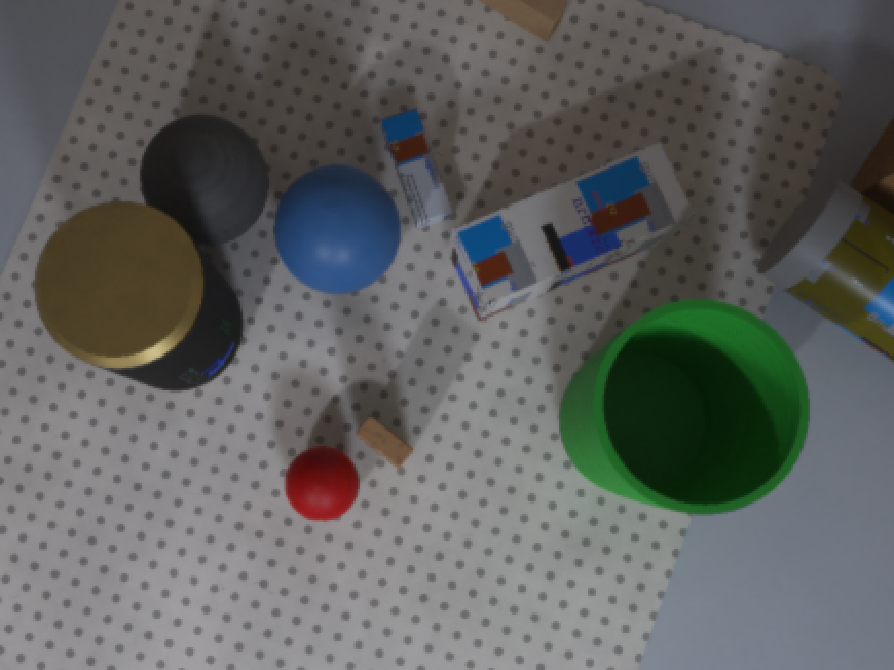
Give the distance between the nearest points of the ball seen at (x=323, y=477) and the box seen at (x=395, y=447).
12 mm
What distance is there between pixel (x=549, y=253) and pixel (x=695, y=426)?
127 mm
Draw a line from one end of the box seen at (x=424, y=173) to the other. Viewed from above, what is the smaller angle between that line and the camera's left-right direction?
71 deg
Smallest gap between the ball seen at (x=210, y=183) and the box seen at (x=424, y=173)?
71 mm
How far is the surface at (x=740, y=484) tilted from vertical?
2 deg
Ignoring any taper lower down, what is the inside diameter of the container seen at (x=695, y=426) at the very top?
85 mm
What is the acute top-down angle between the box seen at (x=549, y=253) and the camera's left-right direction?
24 deg
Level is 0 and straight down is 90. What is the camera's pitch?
80 deg
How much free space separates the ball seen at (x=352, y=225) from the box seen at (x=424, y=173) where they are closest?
16 mm
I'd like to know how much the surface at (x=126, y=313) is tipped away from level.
0 deg
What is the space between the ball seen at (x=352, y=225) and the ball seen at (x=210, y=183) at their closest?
9 mm
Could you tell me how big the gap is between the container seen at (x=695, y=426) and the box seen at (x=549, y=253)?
41 mm
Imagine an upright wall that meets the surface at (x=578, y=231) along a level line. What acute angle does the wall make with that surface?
90 deg
